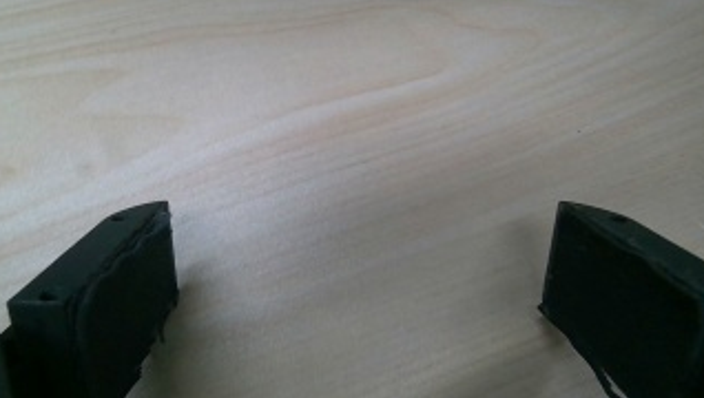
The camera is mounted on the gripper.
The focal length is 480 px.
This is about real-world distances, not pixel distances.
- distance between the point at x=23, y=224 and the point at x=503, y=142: 12 centimetres
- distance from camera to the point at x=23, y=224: 11 centimetres
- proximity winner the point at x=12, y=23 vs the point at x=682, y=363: the point at x=682, y=363
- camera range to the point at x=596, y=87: 14 centimetres
